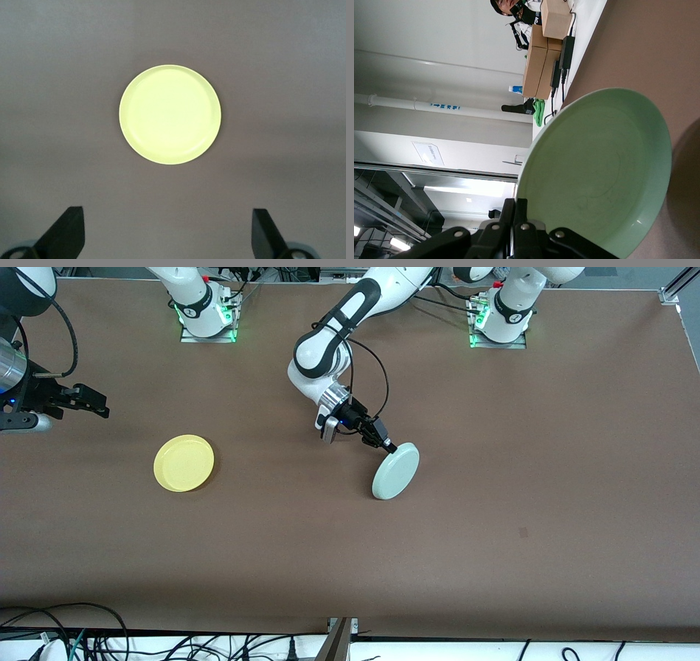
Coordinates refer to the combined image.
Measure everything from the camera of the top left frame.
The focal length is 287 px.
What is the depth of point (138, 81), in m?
0.508
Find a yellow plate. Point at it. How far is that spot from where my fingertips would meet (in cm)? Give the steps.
Where the fingertips would meet: at (171, 215), depth ~ 16.4 cm
Yellow plate: at (171, 115), depth ~ 52.8 cm
Ahead = object depth - fingertip depth = 52.8 - 16.4 = 36.4 cm
Right of the fingertips ~ -2.5 cm
Down from the fingertips ~ -5.3 cm
Distance = sqrt(ahead**2 + right**2 + down**2) = sqrt(36.4**2 + (-2.5)**2 + (-5.3)**2) = 36.9 cm
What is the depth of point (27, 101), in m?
0.524
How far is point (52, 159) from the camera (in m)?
0.546
